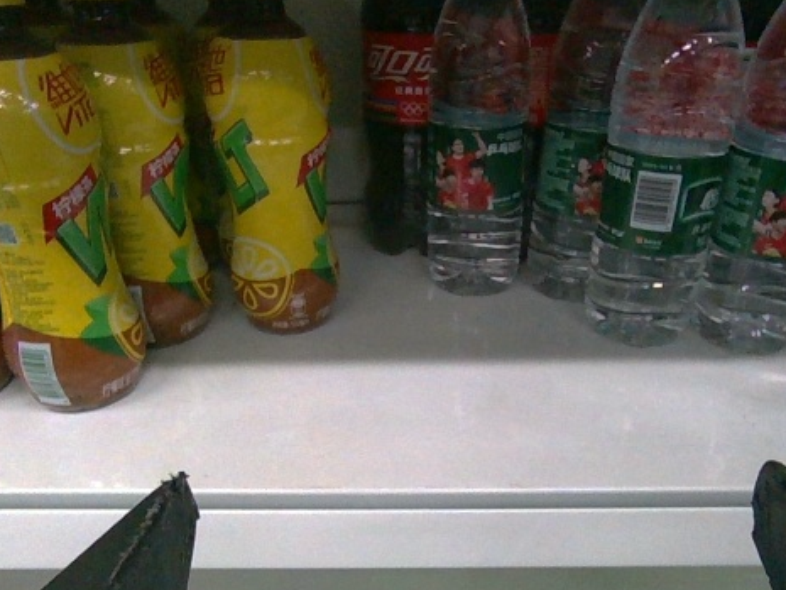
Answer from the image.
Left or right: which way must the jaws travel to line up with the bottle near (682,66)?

right

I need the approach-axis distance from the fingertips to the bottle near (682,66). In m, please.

around 0.281 m

